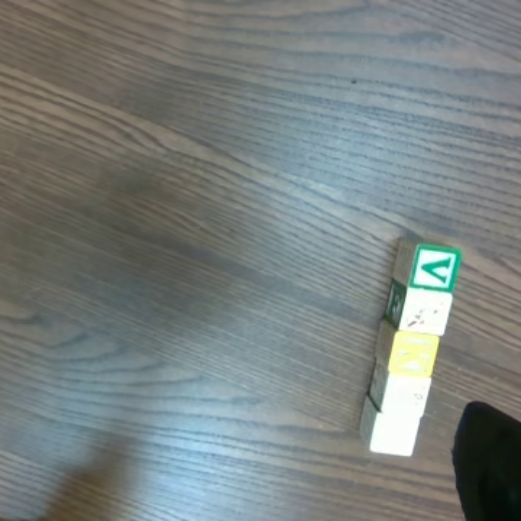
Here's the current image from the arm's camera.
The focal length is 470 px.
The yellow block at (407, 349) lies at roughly 316 mm from the camera.
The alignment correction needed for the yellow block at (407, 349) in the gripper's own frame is 139 mm right and 120 mm down.
